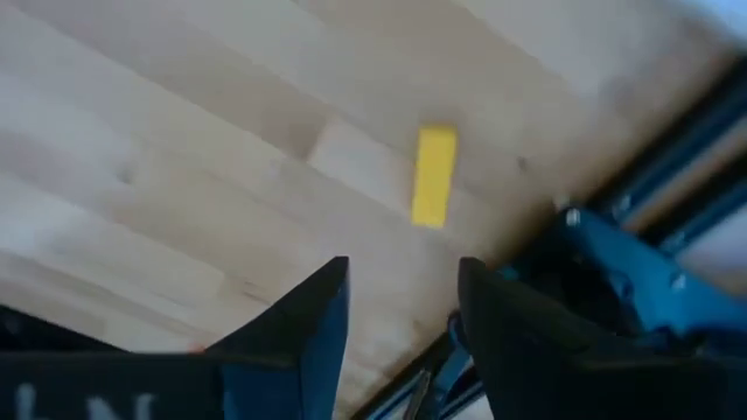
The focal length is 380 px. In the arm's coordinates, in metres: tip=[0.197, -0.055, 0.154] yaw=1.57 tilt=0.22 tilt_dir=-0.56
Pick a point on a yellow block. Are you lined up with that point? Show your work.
Yellow block: pixel (437, 149)
Where the gripper would land: (416, 103)
Offset right in the image: about 0.017 m
Offset up in the image: about -0.029 m
Image right, in the arm's axes = (cos(yaw), sin(yaw)) = (cos(1.57), sin(1.57)) = (0.001, 1.000)
Image up, in the arm's axes = (-sin(yaw), cos(yaw)) = (-1.000, 0.001)
Move = offset right * image right + offset up * image up = 0.017 * (0.001, 1.000) + (-0.029) * (-1.000, 0.001) = (0.029, 0.017) m
Target = tip + move = (0.197, -0.055) + (0.029, 0.017) = (0.226, -0.038) m
Length of the move = sqrt(0.029^2 + 0.017^2) = 0.034 m
Lined up (within 0.02 m)? 0.034 >= 0.02, so no
